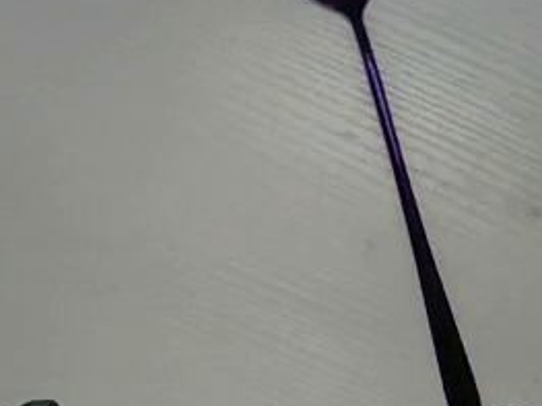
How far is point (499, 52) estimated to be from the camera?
297 mm

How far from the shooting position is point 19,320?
0.308 metres

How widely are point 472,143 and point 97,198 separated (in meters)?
0.140

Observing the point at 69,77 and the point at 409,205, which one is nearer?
the point at 409,205

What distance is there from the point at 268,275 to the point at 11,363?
0.105m

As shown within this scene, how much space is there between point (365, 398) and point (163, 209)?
103mm

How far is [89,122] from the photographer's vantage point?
12.44 inches

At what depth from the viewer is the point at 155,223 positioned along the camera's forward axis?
30.6cm

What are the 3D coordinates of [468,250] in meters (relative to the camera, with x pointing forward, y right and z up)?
(0.287, 0.071, -0.017)

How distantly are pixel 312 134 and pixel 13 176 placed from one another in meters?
0.116

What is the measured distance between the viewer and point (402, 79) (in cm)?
30.1

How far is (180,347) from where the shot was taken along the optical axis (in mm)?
297

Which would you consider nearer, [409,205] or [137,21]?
[409,205]

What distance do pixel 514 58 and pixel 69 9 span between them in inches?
6.61

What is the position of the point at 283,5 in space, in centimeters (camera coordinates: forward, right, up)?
(31.2, 0.5, 7.2)

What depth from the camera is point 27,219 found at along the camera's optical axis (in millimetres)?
314

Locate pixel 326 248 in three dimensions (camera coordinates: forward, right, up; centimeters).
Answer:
(29.5, 2.0, -1.7)

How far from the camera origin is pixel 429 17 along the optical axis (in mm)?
303

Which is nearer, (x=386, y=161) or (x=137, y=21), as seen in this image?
(x=386, y=161)

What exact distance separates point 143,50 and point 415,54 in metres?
0.102

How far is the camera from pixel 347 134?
0.986 ft
